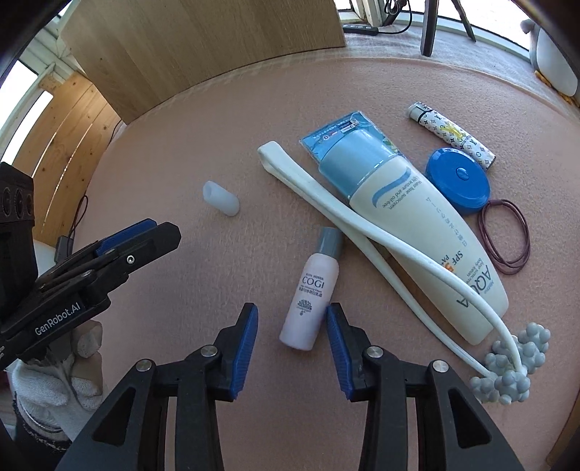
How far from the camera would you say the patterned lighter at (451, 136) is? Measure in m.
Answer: around 0.120m
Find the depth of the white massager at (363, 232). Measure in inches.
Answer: around 4.3in
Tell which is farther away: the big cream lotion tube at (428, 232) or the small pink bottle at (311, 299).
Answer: the small pink bottle
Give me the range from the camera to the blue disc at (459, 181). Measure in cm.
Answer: around 10.7cm
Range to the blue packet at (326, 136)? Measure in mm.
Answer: around 154mm
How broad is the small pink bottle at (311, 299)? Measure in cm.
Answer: around 2.0cm
